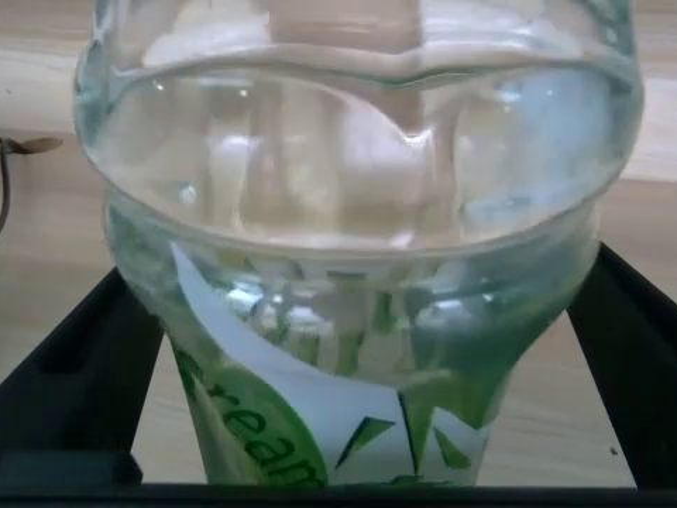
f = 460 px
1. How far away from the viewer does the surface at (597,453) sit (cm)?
19.1 cm
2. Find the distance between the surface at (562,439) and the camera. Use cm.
19.6 cm
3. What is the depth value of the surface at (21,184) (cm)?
40.4 cm
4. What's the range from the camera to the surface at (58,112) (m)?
0.499 m
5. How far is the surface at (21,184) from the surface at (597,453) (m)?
0.461 m
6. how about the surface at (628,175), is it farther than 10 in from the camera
yes
